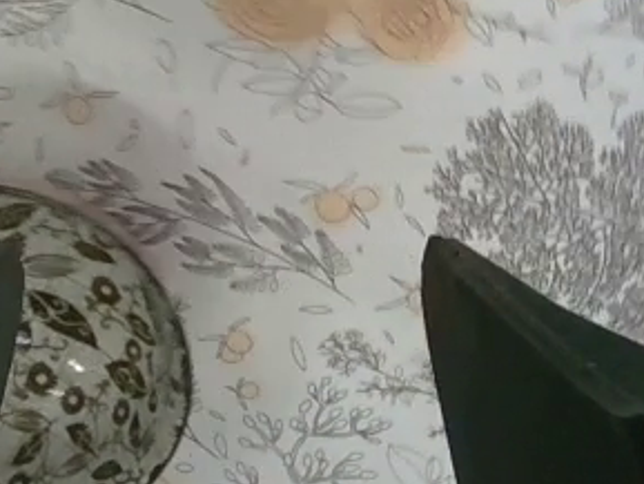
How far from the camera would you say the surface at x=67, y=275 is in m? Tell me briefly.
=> Close to 0.286 m.
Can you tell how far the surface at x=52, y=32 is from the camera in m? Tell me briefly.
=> It's about 0.262 m away.
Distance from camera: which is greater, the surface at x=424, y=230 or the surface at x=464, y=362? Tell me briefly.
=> That would be the surface at x=424, y=230.
